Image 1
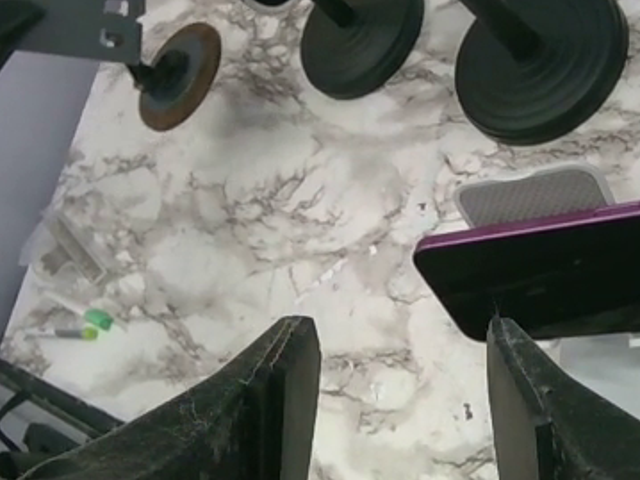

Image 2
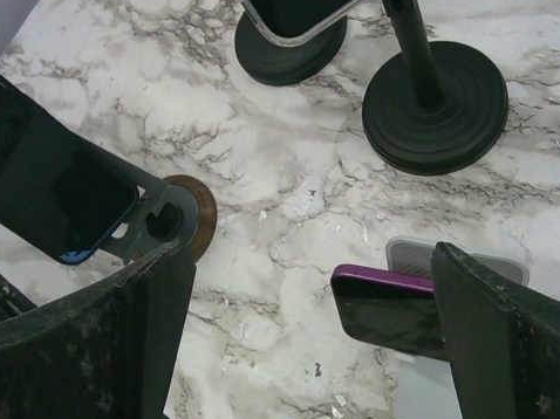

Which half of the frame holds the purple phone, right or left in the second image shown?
Right.
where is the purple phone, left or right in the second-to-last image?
Right.
